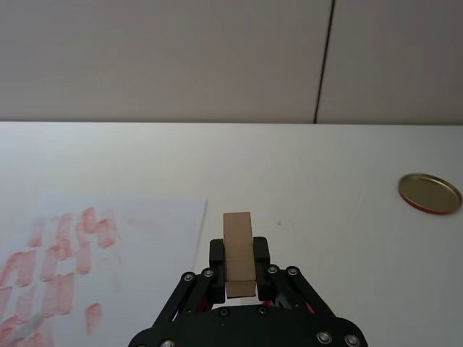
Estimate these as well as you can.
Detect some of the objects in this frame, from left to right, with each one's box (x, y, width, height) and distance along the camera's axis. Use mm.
1. white paper sheet: [0, 195, 206, 152]; 290 mm
2. gold jar lid: [399, 174, 63, 41]; 347 mm

